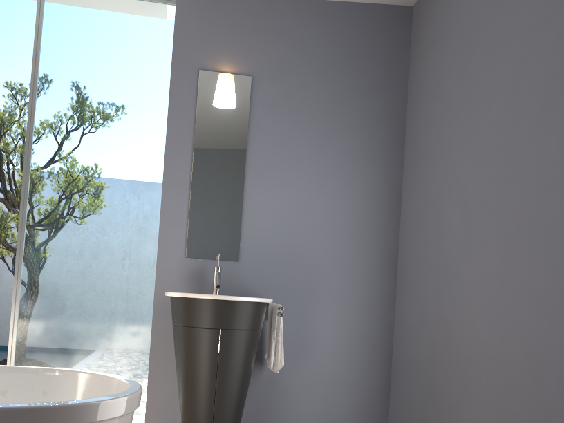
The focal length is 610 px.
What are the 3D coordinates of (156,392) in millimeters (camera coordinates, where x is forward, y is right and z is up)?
(3918, -824, -1188)

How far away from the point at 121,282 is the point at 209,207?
2.53ft

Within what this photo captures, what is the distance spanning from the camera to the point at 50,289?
4.00 metres

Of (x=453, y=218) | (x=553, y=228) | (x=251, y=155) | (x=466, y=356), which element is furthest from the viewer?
(x=251, y=155)

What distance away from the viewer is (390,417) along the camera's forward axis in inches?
163

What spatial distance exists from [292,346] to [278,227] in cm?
82

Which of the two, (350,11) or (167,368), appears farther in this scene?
(350,11)

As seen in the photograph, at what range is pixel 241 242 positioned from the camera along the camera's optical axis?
4.15m

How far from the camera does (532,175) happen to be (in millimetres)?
2759

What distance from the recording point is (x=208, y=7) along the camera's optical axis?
432 centimetres

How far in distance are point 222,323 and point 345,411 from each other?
1307 millimetres

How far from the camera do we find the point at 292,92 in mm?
4342

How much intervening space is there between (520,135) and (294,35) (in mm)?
2008

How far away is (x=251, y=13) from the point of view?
4366 millimetres

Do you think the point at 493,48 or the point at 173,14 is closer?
the point at 493,48

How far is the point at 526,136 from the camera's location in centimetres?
285

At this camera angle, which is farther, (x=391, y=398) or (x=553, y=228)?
(x=391, y=398)

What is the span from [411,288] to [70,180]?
238 cm

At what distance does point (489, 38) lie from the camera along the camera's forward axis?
334cm

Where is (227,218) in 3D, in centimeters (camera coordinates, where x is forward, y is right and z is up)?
(414, -37, -5)

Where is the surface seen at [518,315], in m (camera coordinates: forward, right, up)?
(2.72, 1.07, -0.47)

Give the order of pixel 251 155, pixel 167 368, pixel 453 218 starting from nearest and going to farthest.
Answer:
1. pixel 453 218
2. pixel 167 368
3. pixel 251 155

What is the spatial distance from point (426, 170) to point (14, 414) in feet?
9.94
